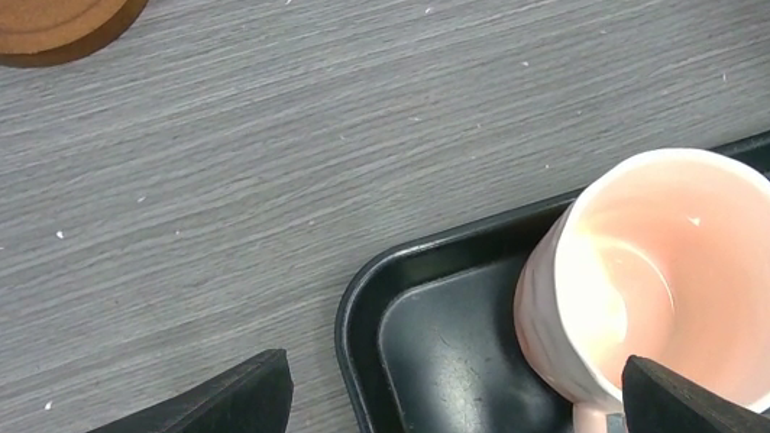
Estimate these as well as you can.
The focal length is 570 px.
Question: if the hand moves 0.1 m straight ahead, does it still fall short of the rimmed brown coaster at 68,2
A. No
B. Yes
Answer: B

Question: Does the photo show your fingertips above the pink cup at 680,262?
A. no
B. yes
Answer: A

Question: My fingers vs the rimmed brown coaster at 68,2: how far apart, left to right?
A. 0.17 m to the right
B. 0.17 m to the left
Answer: B

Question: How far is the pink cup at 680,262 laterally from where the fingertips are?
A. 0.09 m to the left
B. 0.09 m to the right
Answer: B

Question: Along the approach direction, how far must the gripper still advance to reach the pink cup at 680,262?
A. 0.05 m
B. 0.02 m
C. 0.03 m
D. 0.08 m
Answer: D

